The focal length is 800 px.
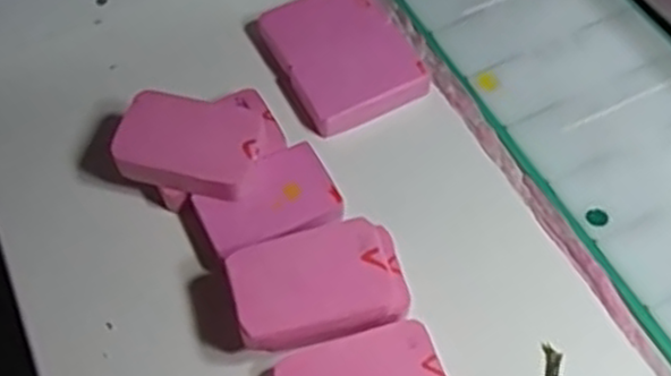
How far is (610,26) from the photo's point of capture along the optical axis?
46.7 cm

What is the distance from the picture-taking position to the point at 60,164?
433 mm

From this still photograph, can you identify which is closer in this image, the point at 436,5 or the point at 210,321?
the point at 210,321

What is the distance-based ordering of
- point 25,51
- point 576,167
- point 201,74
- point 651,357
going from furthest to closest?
point 201,74 → point 25,51 → point 576,167 → point 651,357

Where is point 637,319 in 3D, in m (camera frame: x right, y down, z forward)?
(0.138, 0.060, 0.381)

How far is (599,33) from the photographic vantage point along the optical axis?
1.521ft

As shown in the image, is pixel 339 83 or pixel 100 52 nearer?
pixel 339 83

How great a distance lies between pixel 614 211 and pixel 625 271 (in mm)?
32

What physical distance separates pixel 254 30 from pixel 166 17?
0.064 m

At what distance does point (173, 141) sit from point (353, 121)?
9.9 centimetres

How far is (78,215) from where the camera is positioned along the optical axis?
0.421 meters

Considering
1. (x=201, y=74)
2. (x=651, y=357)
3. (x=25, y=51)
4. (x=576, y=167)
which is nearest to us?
(x=651, y=357)

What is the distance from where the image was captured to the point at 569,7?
47.3 cm

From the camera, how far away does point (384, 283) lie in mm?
360

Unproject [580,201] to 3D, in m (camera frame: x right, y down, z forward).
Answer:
(0.122, 0.006, 0.409)

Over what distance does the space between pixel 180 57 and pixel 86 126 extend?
97 mm

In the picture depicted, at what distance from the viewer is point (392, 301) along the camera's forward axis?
1.188ft

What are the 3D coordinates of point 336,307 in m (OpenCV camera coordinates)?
(0.000, 0.052, 0.351)

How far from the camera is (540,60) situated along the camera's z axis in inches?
17.87

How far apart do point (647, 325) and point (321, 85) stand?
0.203 m

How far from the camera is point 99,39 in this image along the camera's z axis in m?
0.492

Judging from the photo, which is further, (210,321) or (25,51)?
(25,51)

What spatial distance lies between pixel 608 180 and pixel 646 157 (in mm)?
25
